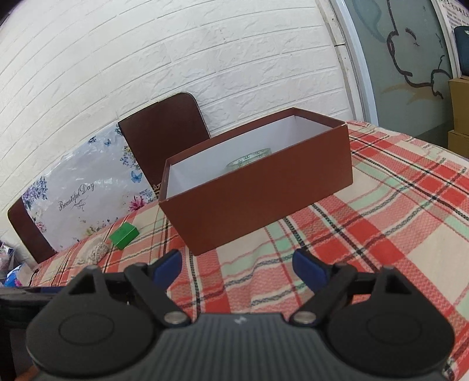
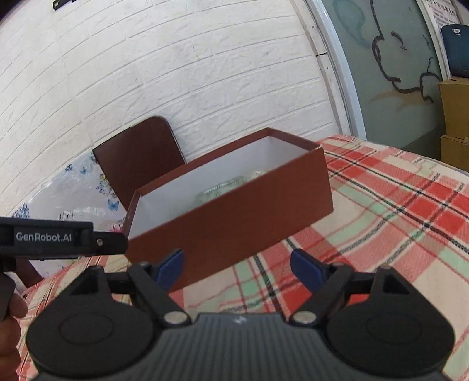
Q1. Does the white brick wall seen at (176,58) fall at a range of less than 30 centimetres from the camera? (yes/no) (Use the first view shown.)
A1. no

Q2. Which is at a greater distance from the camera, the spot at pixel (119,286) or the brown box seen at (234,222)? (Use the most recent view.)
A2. brown box seen at (234,222)

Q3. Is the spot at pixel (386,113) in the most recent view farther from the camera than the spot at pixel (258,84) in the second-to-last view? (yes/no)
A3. yes

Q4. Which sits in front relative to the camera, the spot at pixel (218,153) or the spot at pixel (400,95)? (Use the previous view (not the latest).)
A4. spot at pixel (218,153)

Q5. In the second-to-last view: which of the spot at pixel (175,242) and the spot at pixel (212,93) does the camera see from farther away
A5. spot at pixel (212,93)

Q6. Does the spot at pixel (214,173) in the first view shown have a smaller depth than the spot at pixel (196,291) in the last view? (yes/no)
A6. no

